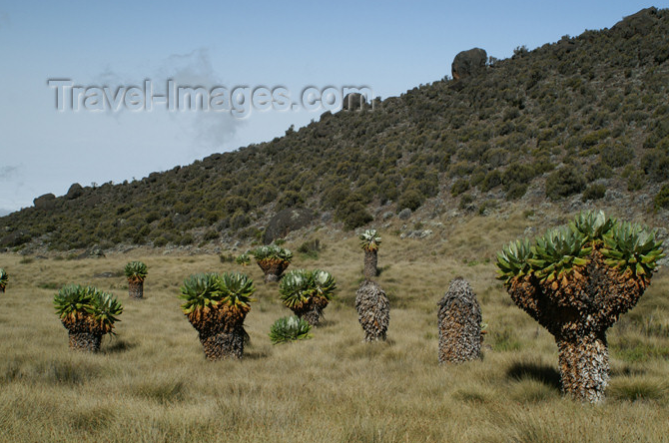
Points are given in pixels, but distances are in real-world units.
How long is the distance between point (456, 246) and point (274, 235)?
1963 centimetres

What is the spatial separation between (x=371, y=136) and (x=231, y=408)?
5386 cm

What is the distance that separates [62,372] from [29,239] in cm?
5709

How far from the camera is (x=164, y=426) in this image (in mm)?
4186

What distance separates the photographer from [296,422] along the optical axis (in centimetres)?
433

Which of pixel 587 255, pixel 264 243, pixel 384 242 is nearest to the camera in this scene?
pixel 587 255

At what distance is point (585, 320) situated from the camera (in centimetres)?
504

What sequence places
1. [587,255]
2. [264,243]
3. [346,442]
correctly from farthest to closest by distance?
[264,243] → [587,255] → [346,442]

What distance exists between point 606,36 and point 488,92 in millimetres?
17008

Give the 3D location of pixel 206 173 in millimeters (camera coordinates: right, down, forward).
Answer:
(-22412, -8470, 67776)

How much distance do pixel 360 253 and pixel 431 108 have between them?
1333 inches

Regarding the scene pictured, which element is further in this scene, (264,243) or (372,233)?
(264,243)

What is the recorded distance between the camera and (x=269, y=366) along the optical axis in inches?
329

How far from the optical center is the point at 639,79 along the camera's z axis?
3784 centimetres

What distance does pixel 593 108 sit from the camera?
3607 cm

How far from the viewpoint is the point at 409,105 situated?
202ft

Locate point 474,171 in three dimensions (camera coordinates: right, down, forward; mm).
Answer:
(12679, -4551, 34631)

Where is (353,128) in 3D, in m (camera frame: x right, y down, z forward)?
(3.19, -15.13, 62.53)

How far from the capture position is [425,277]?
20.6m

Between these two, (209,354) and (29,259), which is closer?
(209,354)

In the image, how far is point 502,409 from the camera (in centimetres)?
499

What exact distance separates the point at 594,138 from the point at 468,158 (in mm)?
10841

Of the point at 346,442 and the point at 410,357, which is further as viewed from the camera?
the point at 410,357
